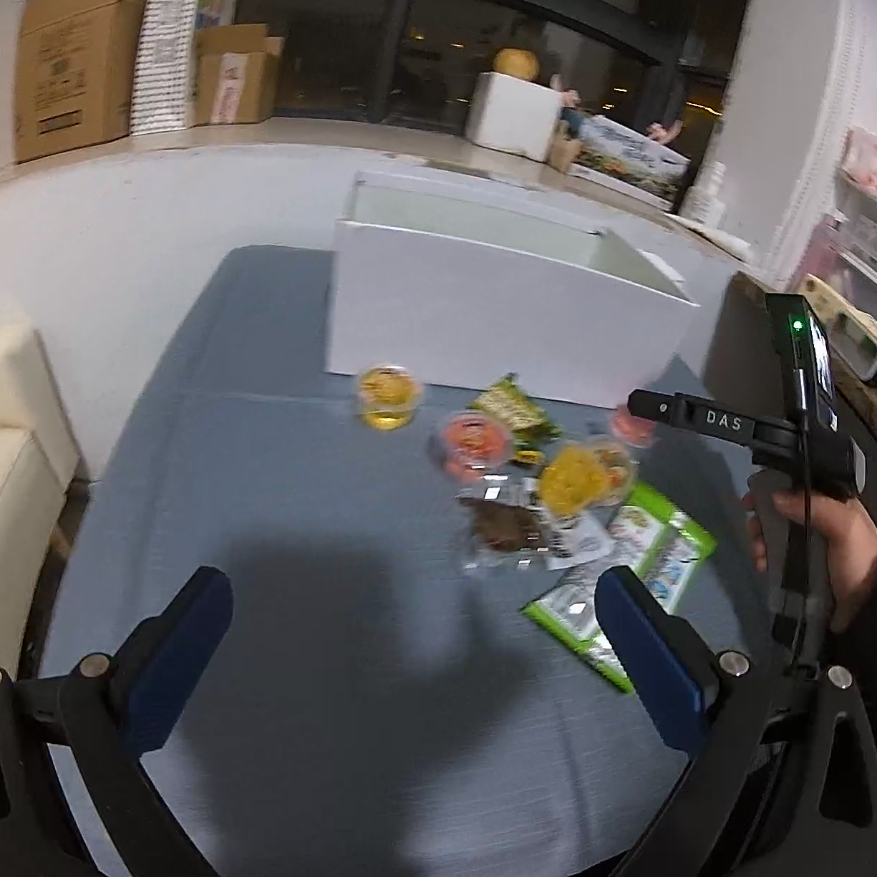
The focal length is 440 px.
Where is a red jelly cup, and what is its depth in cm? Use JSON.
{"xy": [470, 442], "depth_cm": 26.0}
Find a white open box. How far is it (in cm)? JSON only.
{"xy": [497, 305], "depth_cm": 29.1}
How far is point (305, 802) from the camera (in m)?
0.130
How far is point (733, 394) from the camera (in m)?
0.865
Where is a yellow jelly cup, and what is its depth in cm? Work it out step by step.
Location: (388, 396)
Edges: (360, 402), (422, 392)
Apparent size = √((422 − 360)² + (402 − 392)²) = 63 px
True size ≈ 4.1 cm
Distance from the camera = focal length × true size ÷ apparent size = 440 × 4.1 ÷ 63 = 28.6 cm
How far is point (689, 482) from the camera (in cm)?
32.0
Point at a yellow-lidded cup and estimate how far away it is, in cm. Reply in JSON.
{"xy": [580, 480], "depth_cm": 25.9}
